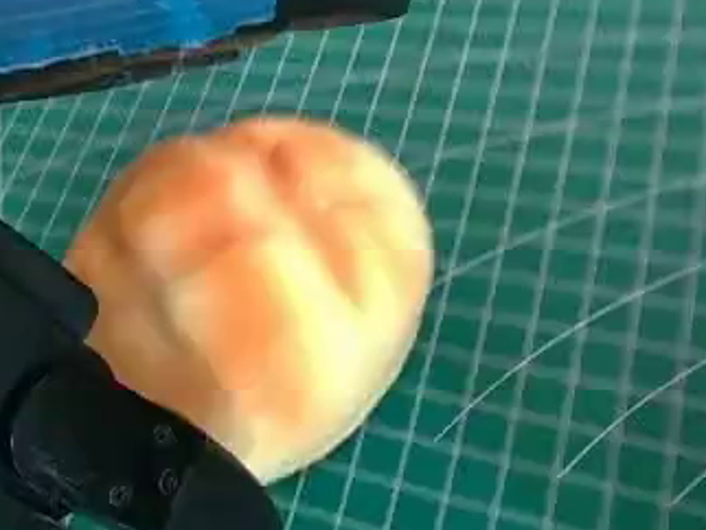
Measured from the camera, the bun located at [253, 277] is 15 centimeters away.
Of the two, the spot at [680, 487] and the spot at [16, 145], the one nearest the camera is the spot at [680, 487].
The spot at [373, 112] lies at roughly 22 centimeters from the camera.
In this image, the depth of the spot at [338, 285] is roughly 15 centimeters.
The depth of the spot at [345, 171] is 16 centimeters.
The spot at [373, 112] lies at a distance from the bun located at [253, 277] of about 8 centimeters.
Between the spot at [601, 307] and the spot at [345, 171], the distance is 6 centimeters.
